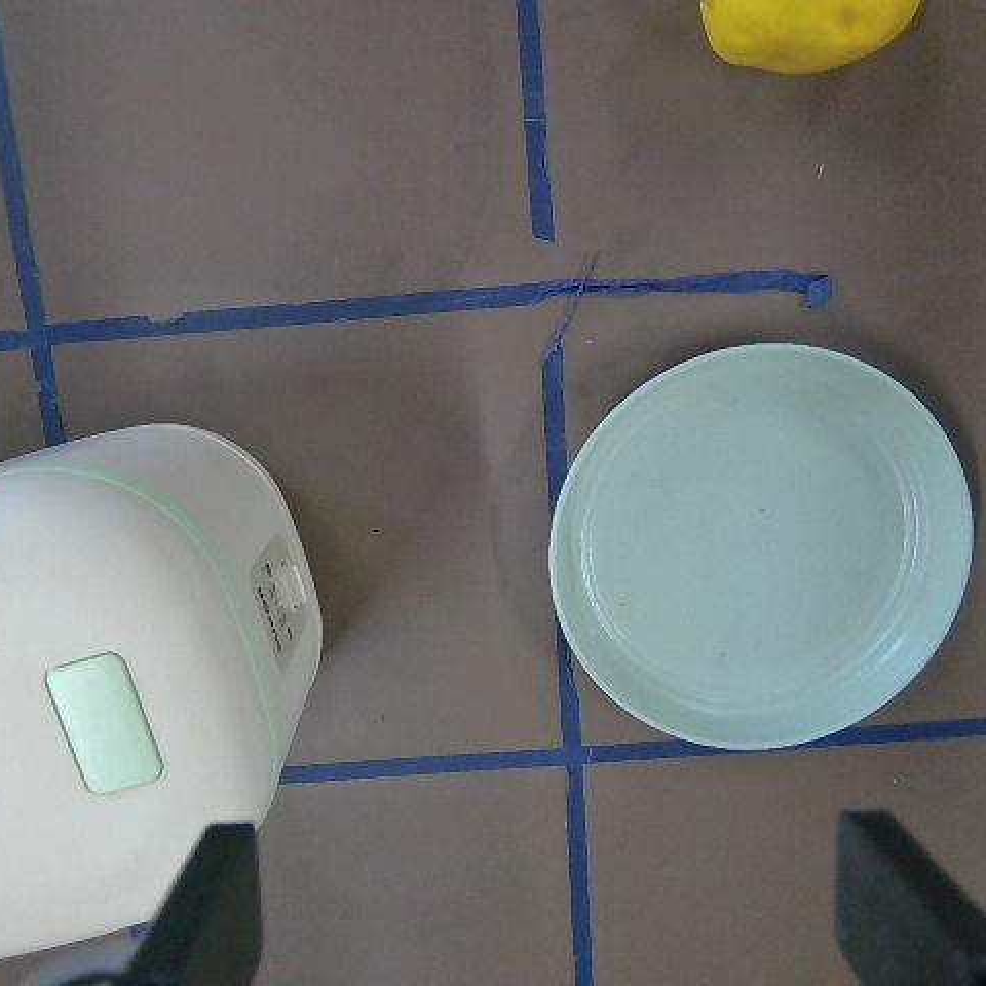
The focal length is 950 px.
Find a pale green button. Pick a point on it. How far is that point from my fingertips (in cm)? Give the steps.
Where the fingertips would meet: at (543, 843), depth: about 16.0 cm
Pale green button: at (99, 707), depth: about 29.6 cm
Forward = object depth - fingertip depth = 29.6 - 16.0 = 13.6 cm
Right of the fingertips: about -12.9 cm
Down from the fingertips: about 0.9 cm
Straight-line distance = sqrt(forward^2 + right^2 + down^2) = sqrt(13.6^2 + (-12.9)^2 + 0.9^2) = 18.8 cm
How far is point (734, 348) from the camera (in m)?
0.433
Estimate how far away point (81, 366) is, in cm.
45.8
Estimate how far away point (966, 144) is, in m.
0.433
